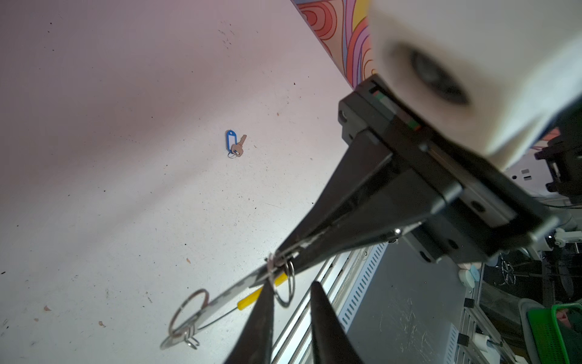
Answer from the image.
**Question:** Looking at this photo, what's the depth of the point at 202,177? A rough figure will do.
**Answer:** roughly 15 inches

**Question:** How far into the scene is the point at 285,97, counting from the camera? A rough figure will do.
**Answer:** roughly 21 inches

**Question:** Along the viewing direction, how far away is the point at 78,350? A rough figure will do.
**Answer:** roughly 10 inches

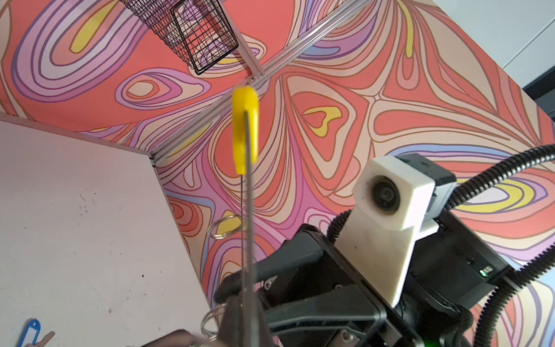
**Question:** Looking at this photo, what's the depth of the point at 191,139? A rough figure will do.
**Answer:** roughly 37 inches

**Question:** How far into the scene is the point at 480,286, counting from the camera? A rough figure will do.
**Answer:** roughly 10 inches

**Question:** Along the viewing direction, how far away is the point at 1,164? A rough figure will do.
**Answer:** roughly 17 inches

